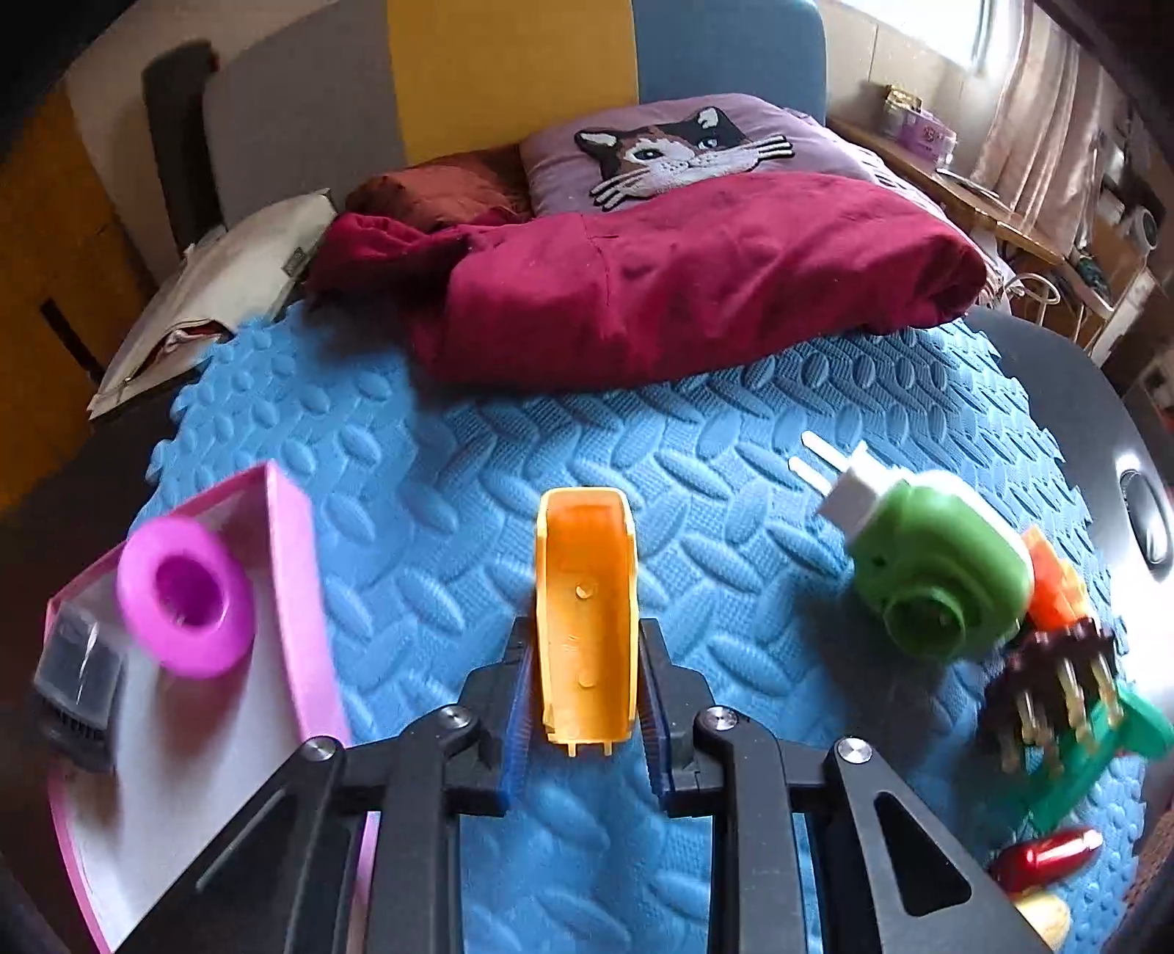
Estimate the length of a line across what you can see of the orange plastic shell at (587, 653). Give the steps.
True span: about 6.8 cm
Edges: (587, 487), (587, 745)
Span in the image = 745 - 487 = 258 px
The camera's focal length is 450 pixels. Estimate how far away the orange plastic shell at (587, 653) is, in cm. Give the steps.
Distance = focal length * true span / span in the image = 450 * 6.8 / 258 = 11.9 cm
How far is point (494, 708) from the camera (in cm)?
8.3
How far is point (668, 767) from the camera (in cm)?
6.9
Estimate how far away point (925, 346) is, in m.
0.202
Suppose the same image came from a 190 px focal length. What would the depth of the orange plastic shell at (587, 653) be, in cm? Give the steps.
Distance = focal length * true span / span in the image = 190 * 6.8 / 258 = 5.0 cm
